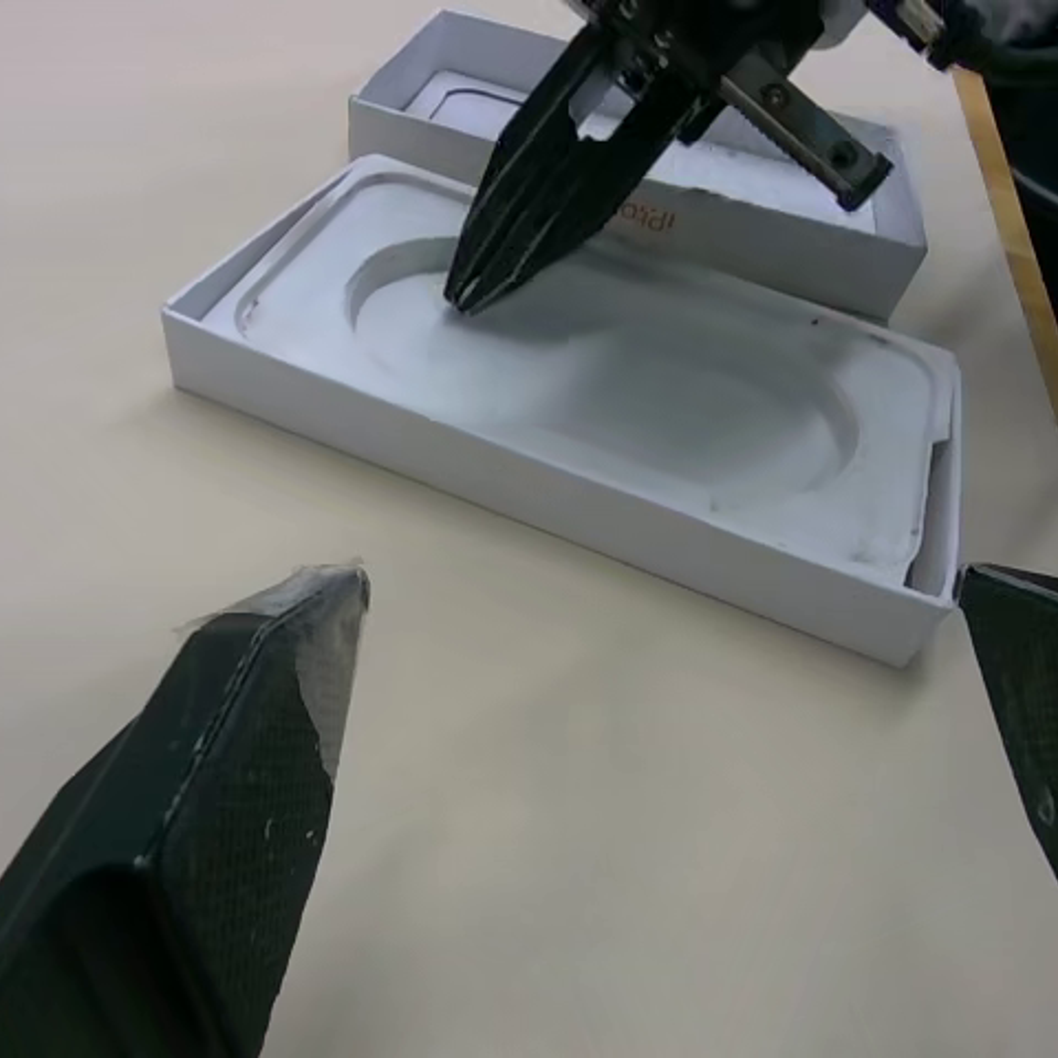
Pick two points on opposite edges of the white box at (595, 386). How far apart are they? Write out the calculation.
Real size ≈ 17.4 cm
Edge pixels: (235, 251), (957, 522)
Size in the image = √((957 - 235)² + (522 - 251)²) = 771 px
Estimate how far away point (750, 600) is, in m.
0.17
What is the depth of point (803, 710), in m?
0.16
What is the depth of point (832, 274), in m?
0.26
